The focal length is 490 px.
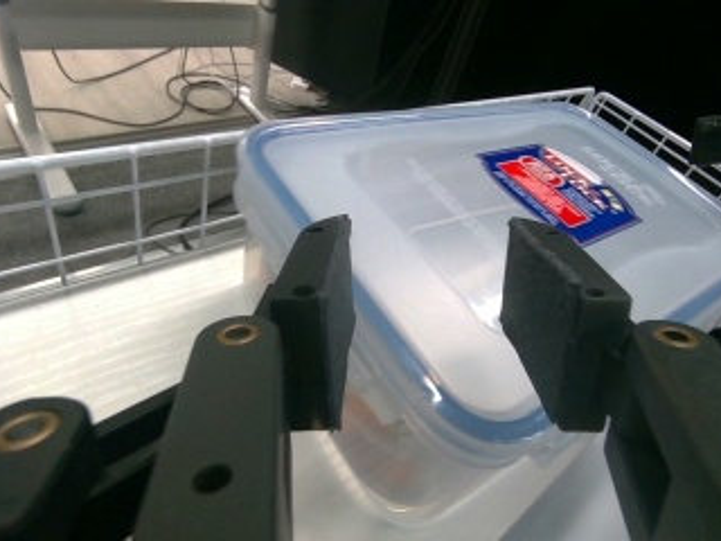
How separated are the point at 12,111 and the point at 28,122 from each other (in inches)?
4.93

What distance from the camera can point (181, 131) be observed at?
1731 millimetres

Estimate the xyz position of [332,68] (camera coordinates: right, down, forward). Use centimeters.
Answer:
(-9.5, -70.0, 170.5)

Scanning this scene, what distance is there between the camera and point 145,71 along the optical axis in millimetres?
1956

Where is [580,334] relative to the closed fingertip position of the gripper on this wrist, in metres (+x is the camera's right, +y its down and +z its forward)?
(0.019, 0.009, -0.030)

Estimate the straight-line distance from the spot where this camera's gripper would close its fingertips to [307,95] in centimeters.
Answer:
215.3

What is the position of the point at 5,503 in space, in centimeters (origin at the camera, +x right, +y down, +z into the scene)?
(-3.6, 2.4, 5.3)

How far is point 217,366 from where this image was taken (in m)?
0.07

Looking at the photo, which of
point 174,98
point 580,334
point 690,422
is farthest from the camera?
point 174,98

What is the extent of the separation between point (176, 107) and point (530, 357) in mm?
1971

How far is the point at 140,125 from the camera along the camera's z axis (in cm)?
170.4

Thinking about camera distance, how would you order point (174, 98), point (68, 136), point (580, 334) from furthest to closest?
point (174, 98)
point (68, 136)
point (580, 334)

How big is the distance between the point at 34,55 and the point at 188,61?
0.53 meters

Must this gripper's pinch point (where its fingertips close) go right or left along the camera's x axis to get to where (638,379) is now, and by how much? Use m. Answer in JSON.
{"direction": "right", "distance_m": 0.025}

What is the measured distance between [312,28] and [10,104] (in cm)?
96.5

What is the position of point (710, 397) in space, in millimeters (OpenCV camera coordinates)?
(46, 17, 61)

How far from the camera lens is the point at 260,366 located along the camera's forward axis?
72 millimetres

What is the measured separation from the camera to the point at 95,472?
0.07 m

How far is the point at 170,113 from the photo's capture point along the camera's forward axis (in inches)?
70.81

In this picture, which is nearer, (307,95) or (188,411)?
(188,411)

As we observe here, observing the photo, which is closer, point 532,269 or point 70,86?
point 532,269

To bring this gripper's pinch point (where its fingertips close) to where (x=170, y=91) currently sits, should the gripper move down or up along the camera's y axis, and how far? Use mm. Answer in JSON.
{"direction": "up", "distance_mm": 680}

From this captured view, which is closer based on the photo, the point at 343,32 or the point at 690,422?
the point at 690,422

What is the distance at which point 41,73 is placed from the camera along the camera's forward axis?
68.17 inches

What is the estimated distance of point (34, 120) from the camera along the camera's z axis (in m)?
1.46

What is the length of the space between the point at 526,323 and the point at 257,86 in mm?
1876
